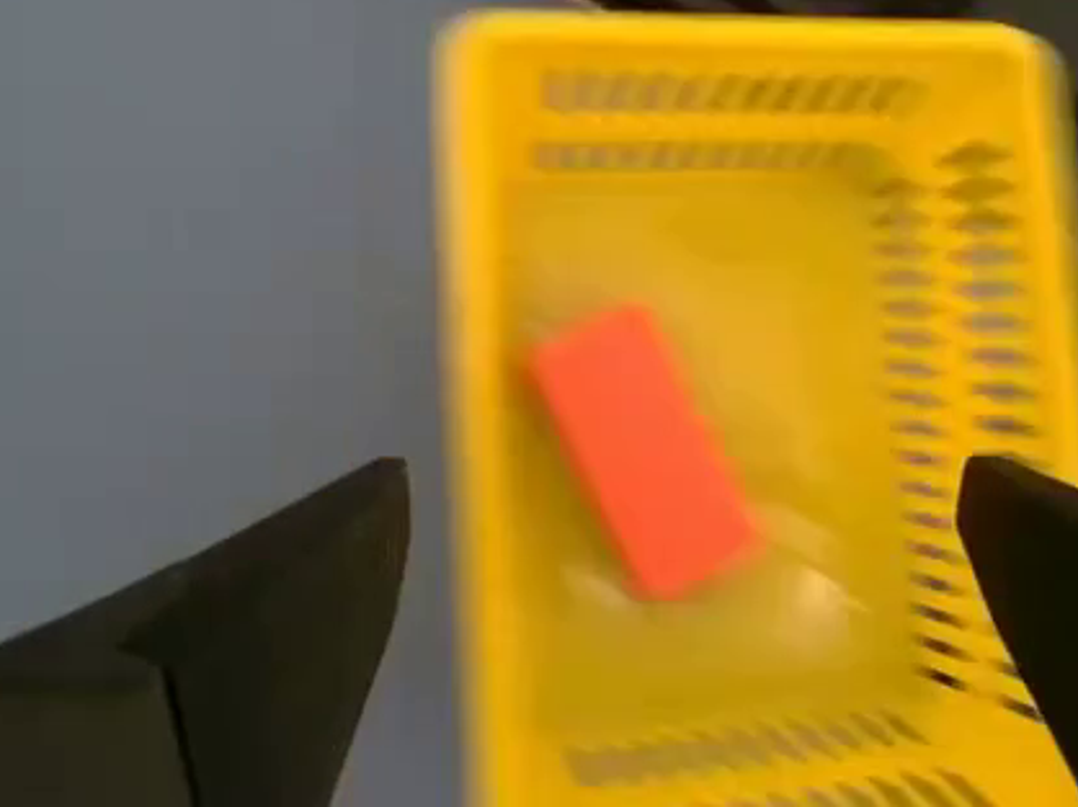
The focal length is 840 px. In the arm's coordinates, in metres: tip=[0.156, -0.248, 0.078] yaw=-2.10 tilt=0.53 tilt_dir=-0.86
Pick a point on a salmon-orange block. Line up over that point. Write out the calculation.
Salmon-orange block: at (640, 455)
Where the gripper would land: (604, 479)
Error right in the picture: about 0.006 m
Error up in the picture: about 0.005 m
Picture right, in the arm's axes = (cos(yaw), sin(yaw)) = (cos(-2.10), sin(-2.10)) = (-0.505, -0.863)
Picture up, in the arm's axes = (-sin(yaw), cos(yaw)) = (0.863, -0.505)
Move = error right * picture right + error up * picture up = 0.006 * (-0.505, -0.863) + 0.005 * (0.863, -0.505) = (0.001, -0.008) m
New position = tip + move = (0.156, -0.248) + (0.001, -0.008) = (0.157, -0.256) m
Length of the move = sqrt(0.001^2 + (-0.008)^2) = 0.008 m
Already lined up (within 0.02 m)? 0.008 < 0.02, so yes
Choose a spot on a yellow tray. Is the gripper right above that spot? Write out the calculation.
Yellow tray: at (991, 395)
Where the gripper would land: (604, 479)
Error right in the picture: about 0.082 m
Error up in the picture: about 0.018 m
Picture right, in the arm's axes = (cos(yaw), sin(yaw)) = (cos(-2.10), sin(-2.10)) = (-0.505, -0.863)
Picture up, in the arm's axes = (-sin(yaw), cos(yaw)) = (0.863, -0.505)
Move = error right * picture right + error up * picture up = 0.082 * (-0.505, -0.863) + 0.018 * (0.863, -0.505) = (-0.026, -0.080) m
New position = tip + move = (0.156, -0.248) + (-0.026, -0.080) = (0.130, -0.328) m
Length of the move = sqrt((-0.026)^2 + (-0.080)^2) = 0.084 m
Lined up (within 0.02 m)? 0.084 >= 0.02, so no
